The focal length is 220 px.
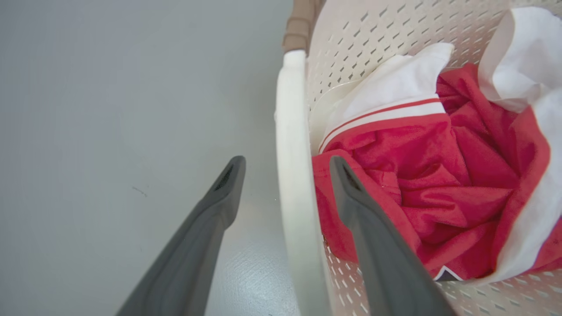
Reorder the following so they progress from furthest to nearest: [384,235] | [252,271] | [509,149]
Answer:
[252,271], [509,149], [384,235]

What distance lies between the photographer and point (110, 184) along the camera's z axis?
0.25 m

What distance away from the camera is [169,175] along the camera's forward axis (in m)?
0.25

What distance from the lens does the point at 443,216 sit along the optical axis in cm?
13.1

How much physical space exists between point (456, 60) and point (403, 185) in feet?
0.41

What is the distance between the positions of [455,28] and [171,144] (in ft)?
0.94

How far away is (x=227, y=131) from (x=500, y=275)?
0.25m

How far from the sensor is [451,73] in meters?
0.17

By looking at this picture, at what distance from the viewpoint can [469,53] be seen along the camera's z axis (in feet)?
0.55

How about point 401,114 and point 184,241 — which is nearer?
point 184,241

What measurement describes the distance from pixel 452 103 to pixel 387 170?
0.277 feet

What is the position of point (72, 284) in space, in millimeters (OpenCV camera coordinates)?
(-250, 161, 239)

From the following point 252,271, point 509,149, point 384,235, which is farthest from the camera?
point 252,271

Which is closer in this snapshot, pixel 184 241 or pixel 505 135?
pixel 184 241

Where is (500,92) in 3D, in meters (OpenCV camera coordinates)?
(0.155, -0.041, 0.143)

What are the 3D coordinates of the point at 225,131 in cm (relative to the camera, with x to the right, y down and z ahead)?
(-6.3, -2.2, 24.6)

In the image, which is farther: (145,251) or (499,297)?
(145,251)

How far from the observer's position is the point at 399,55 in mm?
164

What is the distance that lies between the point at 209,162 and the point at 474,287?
251mm

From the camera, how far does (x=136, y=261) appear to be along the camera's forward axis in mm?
249

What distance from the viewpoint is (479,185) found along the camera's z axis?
13.4cm

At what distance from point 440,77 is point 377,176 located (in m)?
0.11

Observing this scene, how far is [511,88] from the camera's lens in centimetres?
13.9
